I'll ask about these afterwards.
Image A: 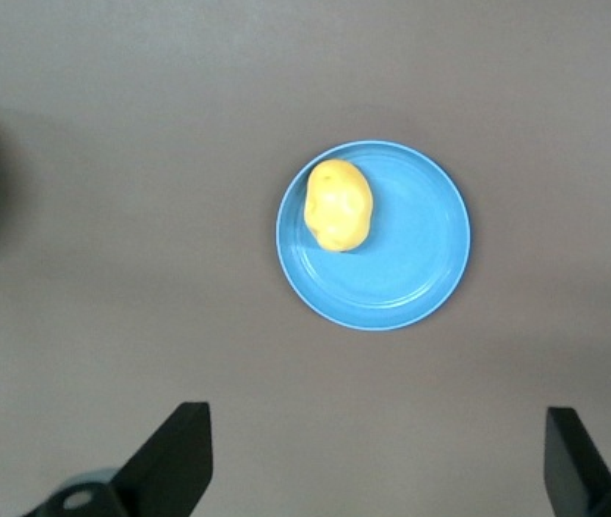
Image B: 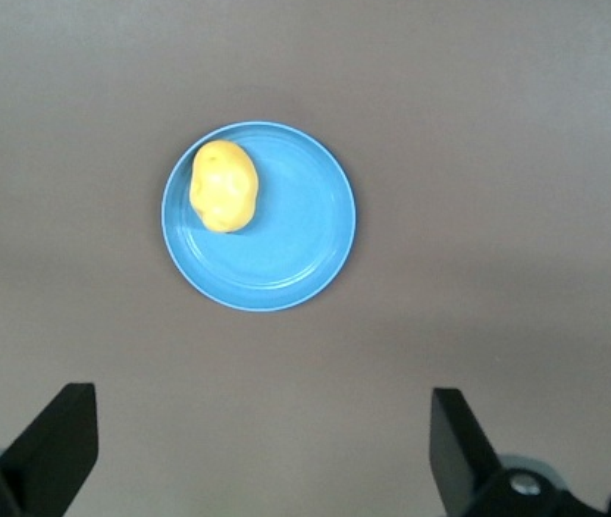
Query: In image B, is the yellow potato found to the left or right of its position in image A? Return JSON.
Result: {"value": "left"}
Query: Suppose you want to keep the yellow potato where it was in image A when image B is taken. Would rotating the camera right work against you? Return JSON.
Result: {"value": "yes"}
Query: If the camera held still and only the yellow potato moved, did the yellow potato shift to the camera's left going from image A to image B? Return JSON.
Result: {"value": "yes"}
